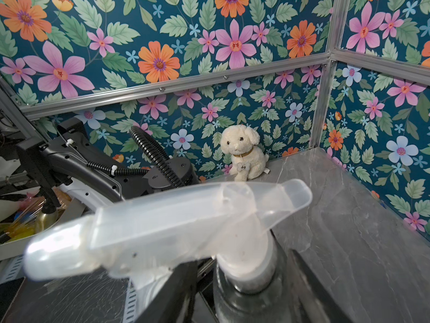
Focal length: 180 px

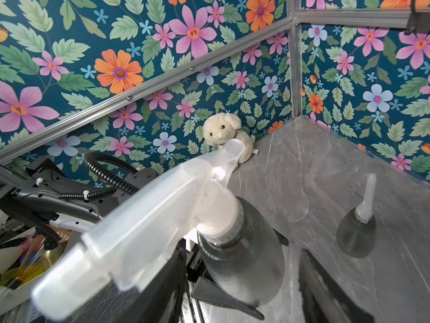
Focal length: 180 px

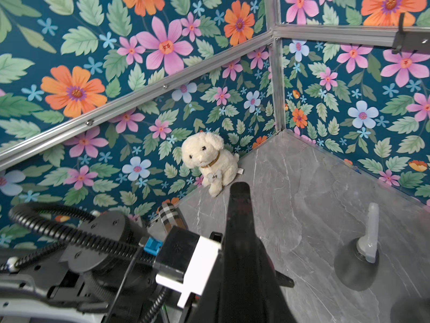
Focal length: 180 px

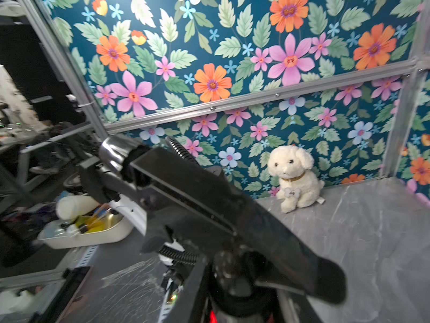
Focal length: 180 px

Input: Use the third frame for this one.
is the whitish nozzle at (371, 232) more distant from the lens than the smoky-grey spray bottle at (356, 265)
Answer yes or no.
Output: no
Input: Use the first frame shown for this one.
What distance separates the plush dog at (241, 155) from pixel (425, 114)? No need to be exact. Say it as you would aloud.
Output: twenty-one inches
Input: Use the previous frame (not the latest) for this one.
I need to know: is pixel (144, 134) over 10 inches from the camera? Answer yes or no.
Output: yes
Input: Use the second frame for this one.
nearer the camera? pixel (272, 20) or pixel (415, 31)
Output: pixel (415, 31)
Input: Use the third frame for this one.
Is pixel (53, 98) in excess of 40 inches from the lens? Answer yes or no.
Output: no
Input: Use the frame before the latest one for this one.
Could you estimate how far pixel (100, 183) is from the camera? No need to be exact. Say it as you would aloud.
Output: twenty-five inches
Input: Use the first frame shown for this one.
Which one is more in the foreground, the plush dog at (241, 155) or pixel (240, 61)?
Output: pixel (240, 61)
